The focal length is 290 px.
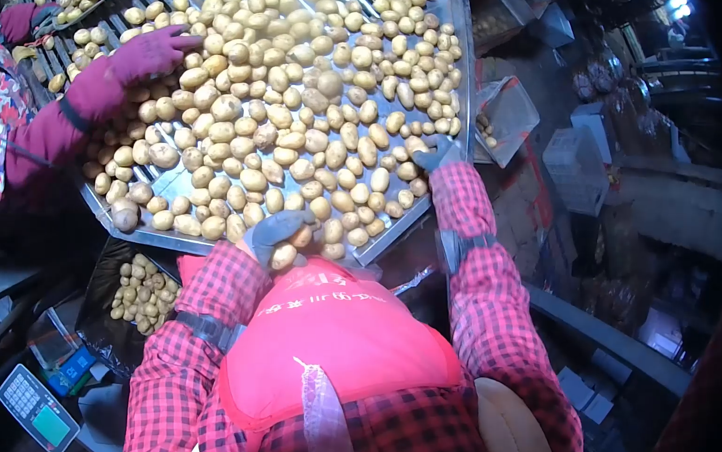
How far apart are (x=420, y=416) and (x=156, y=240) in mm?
517

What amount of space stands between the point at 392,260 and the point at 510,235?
2.963 feet

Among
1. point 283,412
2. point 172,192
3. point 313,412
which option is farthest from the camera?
point 172,192

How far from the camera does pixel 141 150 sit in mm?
410

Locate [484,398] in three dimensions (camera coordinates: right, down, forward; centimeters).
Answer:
(12.3, 15.7, 22.0)

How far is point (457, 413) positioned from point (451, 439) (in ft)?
0.091

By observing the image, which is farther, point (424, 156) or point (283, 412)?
point (424, 156)

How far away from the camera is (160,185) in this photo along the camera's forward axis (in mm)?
465

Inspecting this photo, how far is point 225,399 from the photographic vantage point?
0.194m

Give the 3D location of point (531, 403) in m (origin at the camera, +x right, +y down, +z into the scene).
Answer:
(0.158, 0.149, 0.185)

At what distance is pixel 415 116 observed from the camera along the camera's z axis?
61.7 centimetres

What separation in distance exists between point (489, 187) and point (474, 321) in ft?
4.619

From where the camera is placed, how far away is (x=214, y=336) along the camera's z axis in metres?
0.340

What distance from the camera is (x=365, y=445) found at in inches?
5.20

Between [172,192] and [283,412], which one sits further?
[172,192]

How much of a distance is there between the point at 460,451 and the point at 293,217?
37.3 cm

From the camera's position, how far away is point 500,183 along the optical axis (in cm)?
159.2

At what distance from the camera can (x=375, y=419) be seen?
0.150 metres

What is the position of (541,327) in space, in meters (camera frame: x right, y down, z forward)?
(1.502, 0.780, 1.911)

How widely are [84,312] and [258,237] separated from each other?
0.663 meters

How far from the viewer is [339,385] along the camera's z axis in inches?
7.09

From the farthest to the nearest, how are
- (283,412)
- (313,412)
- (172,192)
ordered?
1. (172,192)
2. (283,412)
3. (313,412)
